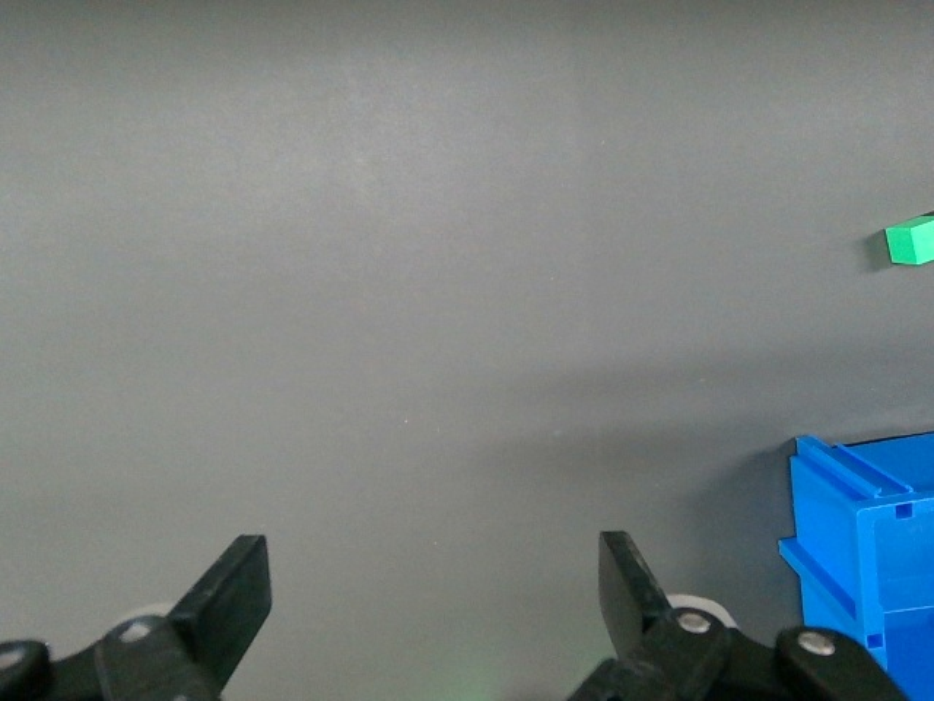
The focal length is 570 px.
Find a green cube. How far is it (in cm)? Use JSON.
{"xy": [909, 240], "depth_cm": 52.4}
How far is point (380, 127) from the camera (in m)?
0.541
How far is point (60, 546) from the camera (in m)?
0.646
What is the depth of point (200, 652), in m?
0.116
